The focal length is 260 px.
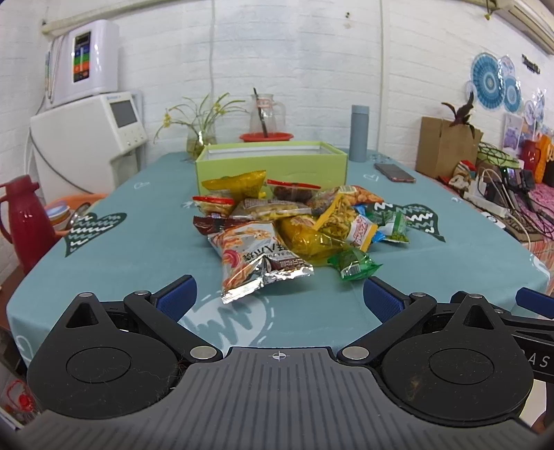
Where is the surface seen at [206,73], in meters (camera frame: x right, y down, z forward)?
(-0.286, -0.536, 0.830)

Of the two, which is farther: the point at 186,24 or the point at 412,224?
the point at 186,24

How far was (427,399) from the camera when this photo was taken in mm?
39

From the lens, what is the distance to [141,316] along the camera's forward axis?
7.3 cm

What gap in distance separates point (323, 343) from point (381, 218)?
24.8cm

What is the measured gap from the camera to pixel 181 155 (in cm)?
89.1

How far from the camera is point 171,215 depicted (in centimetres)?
43.4

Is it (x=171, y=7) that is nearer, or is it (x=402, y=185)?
(x=402, y=185)

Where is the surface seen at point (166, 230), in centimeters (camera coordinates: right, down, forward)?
(-18.7, 2.3, 38.7)

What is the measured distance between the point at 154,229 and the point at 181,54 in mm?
768

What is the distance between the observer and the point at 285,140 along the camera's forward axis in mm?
812

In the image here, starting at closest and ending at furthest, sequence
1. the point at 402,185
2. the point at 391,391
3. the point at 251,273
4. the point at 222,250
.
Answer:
the point at 391,391 < the point at 251,273 < the point at 222,250 < the point at 402,185

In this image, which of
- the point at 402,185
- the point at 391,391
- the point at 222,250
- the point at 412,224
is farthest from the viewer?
the point at 402,185

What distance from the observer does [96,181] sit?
2.376ft

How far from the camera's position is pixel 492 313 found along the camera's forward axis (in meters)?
0.07

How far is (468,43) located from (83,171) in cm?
176.0

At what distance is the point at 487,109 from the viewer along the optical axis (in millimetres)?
950

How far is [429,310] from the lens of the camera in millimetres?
77

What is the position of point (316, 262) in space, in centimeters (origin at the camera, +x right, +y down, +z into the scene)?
(4.0, 5.5, 30.5)

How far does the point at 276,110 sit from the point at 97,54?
0.68 meters

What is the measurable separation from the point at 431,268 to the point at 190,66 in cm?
98.0

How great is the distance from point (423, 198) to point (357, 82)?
0.61 meters

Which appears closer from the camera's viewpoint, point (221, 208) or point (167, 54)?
point (221, 208)
